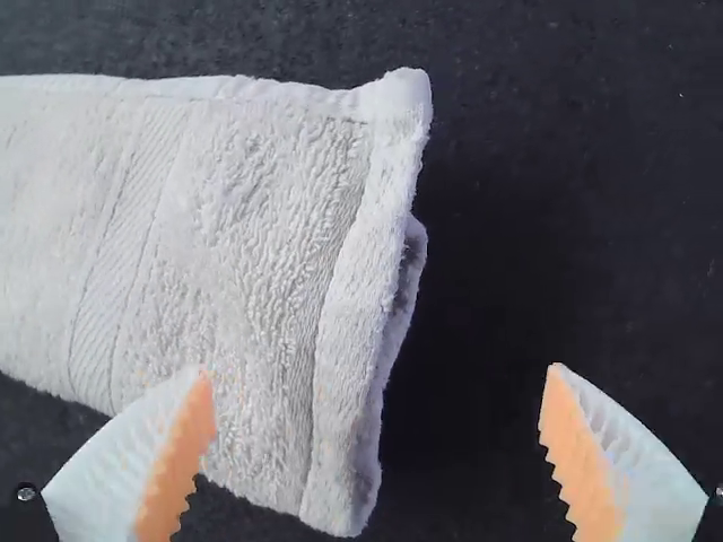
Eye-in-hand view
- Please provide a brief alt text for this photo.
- Folded towel beside open gripper jaws
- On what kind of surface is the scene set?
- A dark, plain surface
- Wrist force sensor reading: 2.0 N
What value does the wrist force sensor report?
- 2.0 N
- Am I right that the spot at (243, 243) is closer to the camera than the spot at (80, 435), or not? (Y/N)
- Y
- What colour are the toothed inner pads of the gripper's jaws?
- The toothed inner pads are orange.
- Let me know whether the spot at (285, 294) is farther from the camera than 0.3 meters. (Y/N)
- N
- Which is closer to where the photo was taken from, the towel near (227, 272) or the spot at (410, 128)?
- the spot at (410, 128)
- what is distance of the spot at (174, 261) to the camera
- about 0.149 meters
